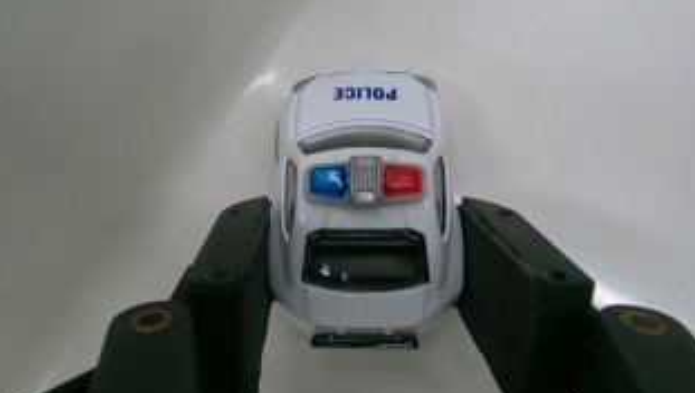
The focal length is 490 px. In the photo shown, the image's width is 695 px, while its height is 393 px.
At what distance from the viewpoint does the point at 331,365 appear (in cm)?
11.9

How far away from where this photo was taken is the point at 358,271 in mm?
89

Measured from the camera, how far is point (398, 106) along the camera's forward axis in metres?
0.10

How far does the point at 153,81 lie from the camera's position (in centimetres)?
11.0

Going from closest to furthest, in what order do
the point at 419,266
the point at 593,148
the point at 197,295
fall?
the point at 197,295
the point at 419,266
the point at 593,148

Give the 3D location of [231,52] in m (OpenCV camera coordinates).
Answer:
(-0.031, -0.038, 0.128)

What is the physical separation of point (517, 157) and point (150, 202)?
9.7cm

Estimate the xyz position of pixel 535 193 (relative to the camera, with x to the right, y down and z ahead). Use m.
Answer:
(0.047, -0.001, 0.124)

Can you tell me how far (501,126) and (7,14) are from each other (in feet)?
0.36

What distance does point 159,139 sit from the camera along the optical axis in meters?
0.12

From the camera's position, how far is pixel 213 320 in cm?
6.9

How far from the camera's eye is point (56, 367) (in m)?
0.12

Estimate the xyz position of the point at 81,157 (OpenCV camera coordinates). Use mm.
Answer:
(-58, -9, 103)

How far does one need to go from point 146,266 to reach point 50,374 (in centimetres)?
3.7

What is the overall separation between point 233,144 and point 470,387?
0.09 metres

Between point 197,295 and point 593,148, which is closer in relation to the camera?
point 197,295

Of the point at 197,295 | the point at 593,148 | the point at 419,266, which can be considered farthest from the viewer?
the point at 593,148

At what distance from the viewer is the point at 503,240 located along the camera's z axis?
8.2 centimetres

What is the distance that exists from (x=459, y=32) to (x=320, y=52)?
0.127ft

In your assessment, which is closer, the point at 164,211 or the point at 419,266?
the point at 419,266

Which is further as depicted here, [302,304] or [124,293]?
[124,293]

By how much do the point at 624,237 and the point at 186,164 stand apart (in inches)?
4.46

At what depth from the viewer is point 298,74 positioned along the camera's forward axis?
5.43 inches
